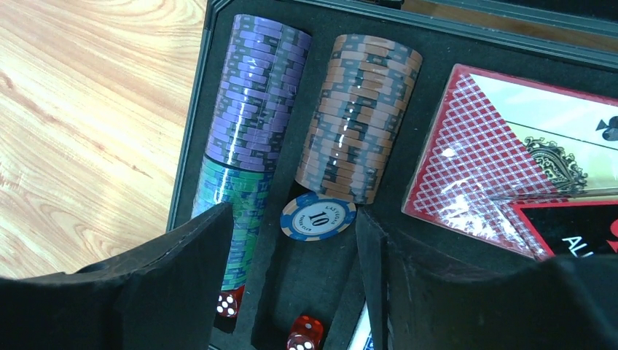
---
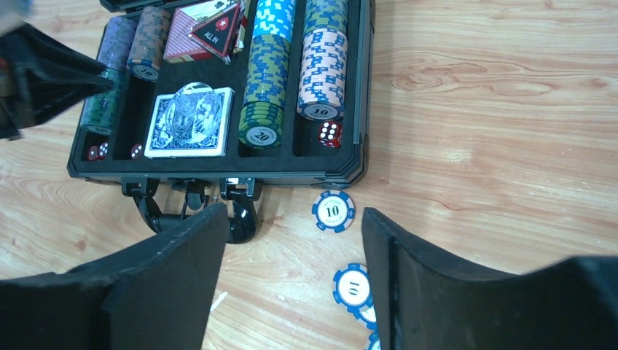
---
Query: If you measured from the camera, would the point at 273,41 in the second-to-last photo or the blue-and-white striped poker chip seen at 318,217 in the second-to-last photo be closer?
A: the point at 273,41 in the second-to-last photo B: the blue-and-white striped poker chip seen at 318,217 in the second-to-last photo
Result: A: the point at 273,41 in the second-to-last photo
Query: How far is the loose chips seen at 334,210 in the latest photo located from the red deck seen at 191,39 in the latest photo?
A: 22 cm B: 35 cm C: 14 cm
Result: A: 22 cm
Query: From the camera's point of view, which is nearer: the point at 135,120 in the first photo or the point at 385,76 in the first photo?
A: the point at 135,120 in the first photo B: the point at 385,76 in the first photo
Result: B: the point at 385,76 in the first photo
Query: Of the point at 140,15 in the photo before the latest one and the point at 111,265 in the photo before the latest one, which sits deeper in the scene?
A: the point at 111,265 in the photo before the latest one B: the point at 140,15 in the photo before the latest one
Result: B: the point at 140,15 in the photo before the latest one
